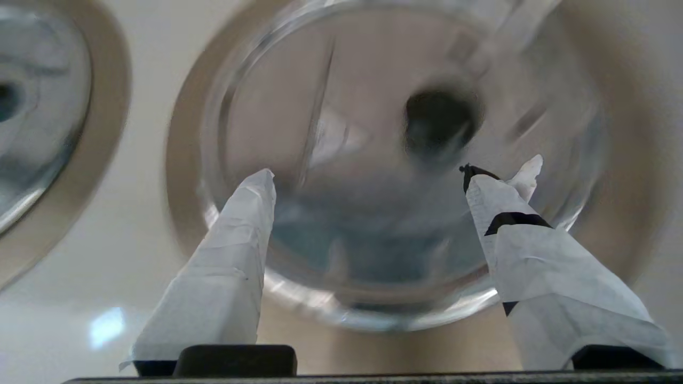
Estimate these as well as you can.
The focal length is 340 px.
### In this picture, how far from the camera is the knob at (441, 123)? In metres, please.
Roughly 0.225 metres.

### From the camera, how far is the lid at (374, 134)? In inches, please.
Roughly 9.0 inches.

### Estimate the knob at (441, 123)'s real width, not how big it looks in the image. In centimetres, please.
Roughly 4.5 centimetres.

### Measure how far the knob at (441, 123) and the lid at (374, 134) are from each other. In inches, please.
Roughly 1.7 inches.

